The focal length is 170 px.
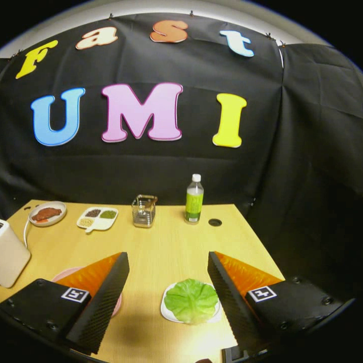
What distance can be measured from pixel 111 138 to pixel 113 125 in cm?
7.0

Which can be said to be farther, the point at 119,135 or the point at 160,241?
the point at 119,135

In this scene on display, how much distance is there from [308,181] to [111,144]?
0.985 meters

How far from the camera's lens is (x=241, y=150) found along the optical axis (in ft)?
2.646

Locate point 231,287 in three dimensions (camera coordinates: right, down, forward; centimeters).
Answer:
(3.3, 7.4, 7.9)

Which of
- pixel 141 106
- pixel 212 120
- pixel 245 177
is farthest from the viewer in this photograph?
pixel 245 177

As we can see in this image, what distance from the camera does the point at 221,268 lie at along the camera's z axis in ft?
0.349

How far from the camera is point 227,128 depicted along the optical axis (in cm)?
74.9

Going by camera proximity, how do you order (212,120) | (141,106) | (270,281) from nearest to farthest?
(270,281)
(141,106)
(212,120)

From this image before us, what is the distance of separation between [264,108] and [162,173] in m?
0.692

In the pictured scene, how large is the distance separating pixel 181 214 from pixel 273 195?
56.5cm

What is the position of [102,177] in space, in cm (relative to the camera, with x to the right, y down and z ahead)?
(-38.4, -2.7, 74.3)

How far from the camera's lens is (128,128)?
67.6 centimetres

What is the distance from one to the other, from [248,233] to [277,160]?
527 millimetres

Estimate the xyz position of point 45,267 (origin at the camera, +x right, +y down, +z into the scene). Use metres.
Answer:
(-0.426, 0.310, 0.313)

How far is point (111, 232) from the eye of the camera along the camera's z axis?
0.555 metres

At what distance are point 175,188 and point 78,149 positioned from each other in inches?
20.86

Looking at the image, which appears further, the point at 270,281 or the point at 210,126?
the point at 210,126

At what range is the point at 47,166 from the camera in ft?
2.185

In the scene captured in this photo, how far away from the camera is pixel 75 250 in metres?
0.429

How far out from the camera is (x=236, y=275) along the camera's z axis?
9.4 centimetres

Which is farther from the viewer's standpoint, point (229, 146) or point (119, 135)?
point (229, 146)

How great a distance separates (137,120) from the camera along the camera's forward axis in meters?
0.667
